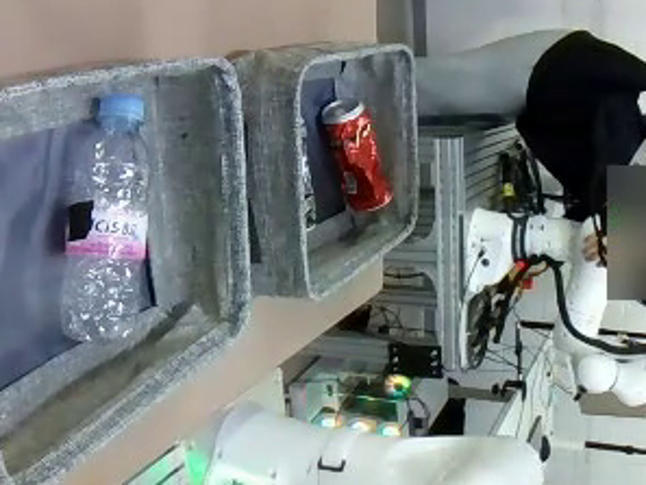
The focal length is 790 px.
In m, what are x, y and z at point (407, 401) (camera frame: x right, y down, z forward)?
(0.286, 0.536, 2.618)

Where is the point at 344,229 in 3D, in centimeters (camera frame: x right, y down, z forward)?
(2.5, -1.6, 93.0)

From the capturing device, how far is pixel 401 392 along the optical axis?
2612 millimetres

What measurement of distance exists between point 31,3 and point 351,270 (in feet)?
1.401

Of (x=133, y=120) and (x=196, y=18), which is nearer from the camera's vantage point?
(x=133, y=120)

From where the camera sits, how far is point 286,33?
80.5cm

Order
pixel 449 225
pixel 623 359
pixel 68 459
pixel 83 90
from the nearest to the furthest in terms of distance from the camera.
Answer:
pixel 68 459 → pixel 83 90 → pixel 623 359 → pixel 449 225

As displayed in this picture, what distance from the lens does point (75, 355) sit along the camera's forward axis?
546 millimetres

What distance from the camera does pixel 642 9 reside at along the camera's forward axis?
10.429ft

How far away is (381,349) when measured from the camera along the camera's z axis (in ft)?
7.012

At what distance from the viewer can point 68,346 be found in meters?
0.542

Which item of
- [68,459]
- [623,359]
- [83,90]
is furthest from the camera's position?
[623,359]

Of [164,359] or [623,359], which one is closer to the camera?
[164,359]

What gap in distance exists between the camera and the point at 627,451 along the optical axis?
3.301 metres

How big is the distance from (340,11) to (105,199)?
1.597 ft

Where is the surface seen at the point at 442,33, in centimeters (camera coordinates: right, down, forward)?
(55.3, -100.4, 364.9)

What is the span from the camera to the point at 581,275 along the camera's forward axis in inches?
72.65

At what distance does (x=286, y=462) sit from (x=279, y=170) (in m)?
0.408

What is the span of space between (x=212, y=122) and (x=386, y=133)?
37.0 centimetres

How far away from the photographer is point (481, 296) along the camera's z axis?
82.60 inches

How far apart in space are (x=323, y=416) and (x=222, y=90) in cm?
232.8

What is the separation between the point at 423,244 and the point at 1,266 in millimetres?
1596

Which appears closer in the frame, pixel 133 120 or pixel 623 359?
pixel 133 120
